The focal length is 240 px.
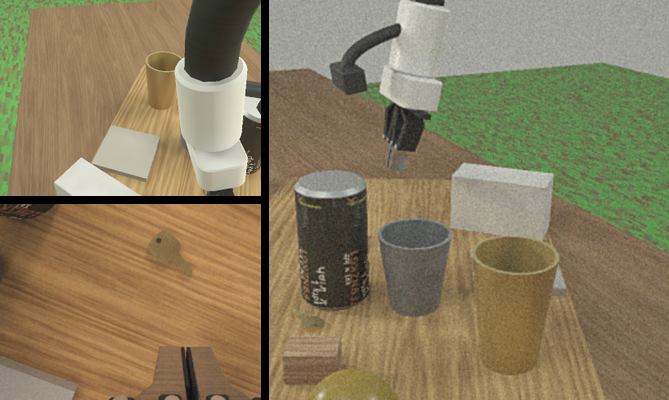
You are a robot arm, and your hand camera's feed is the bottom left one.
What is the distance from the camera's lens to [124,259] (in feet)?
0.599

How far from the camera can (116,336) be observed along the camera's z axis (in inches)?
7.80

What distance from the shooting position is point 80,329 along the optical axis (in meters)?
0.201

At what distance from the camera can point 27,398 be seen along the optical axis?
0.210 metres

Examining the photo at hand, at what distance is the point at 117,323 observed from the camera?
195 mm

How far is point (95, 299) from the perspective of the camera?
0.193m

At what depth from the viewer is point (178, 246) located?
0.171 metres

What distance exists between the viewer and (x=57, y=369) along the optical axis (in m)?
0.212
